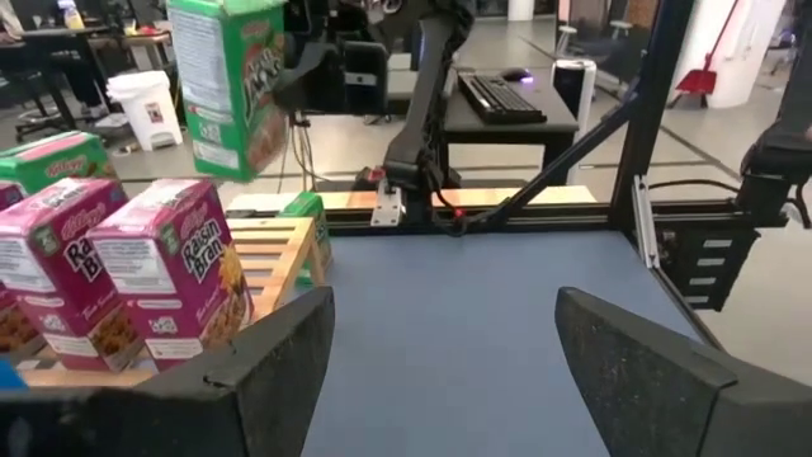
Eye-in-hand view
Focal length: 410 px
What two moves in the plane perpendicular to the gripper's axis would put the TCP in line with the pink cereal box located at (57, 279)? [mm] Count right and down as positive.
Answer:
-225, 56
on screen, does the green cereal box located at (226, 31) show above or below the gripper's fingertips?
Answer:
above
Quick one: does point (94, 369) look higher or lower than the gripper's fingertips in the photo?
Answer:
lower
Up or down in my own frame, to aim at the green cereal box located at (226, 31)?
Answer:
up
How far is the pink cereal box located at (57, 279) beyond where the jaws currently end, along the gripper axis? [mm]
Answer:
125
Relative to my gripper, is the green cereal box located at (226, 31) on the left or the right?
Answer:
left
